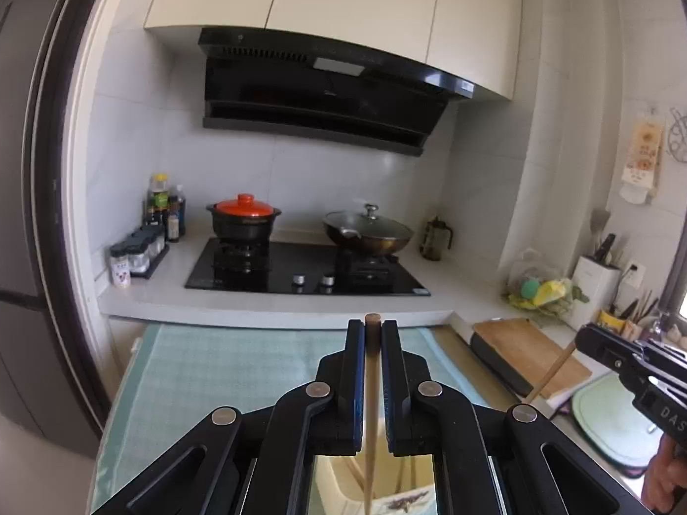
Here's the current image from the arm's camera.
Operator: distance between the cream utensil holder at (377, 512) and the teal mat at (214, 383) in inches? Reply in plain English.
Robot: Best guess: 15.9 inches.
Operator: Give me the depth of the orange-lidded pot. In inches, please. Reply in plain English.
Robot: Looks like 33.5 inches.
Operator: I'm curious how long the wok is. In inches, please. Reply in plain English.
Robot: I make the wok about 11.8 inches.
